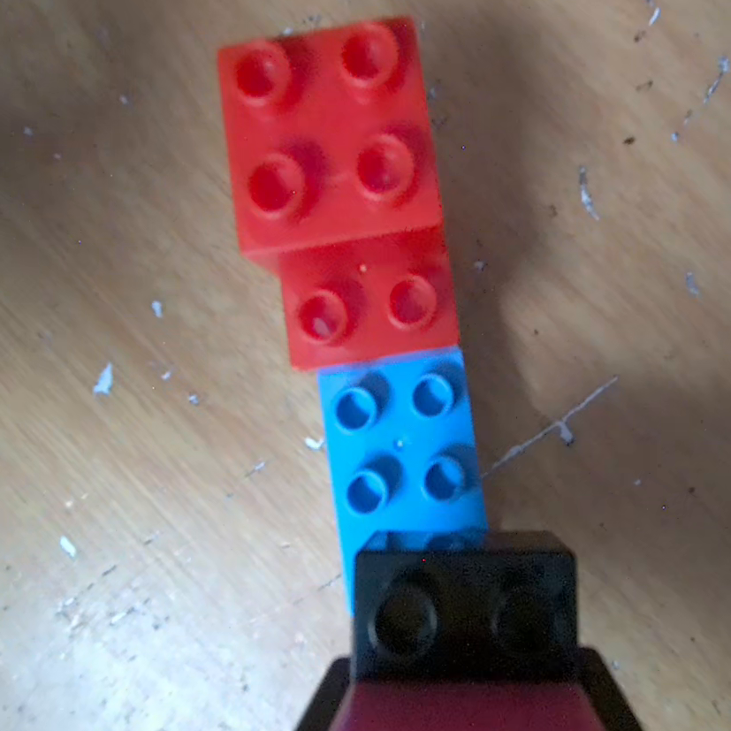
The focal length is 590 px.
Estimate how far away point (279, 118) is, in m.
0.101
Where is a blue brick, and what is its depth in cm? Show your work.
Location: (396, 406)
Edge pixels: (331, 483), (477, 464)
Apparent size = sqrt((477 - 331)^2 + (483 - 464)^2) = 147 px
Real size ≈ 2.9 cm
Distance from the camera = focal length * real size / apparent size = 590 * 2.9 / 147 = 11.6 cm
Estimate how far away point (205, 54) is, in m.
0.154
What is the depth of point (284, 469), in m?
0.146
